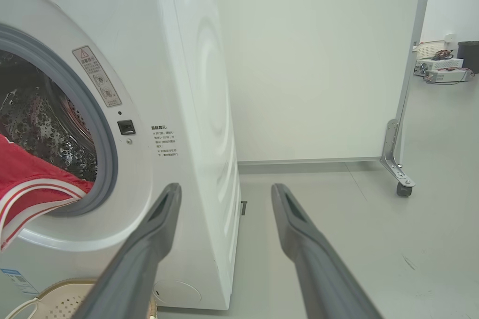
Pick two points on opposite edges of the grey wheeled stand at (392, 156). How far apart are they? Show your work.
Real size ≈ 24.1 cm
Edge pixels: (386, 130), (403, 196)
Apparent size = sqrt((403 - 386)^2 + (196 - 130)^2) = 68 px
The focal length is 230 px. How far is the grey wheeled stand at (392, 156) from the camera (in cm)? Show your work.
Depth = focal length * real size / apparent size = 230 * 24.1 / 68 = 81.5 cm
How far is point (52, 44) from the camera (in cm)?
28.1
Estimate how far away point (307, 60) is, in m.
0.75
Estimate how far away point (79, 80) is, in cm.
30.1
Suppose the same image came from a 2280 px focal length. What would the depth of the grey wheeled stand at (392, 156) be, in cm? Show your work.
Depth = focal length * real size / apparent size = 2280 * 24.1 / 68 = 808.1 cm
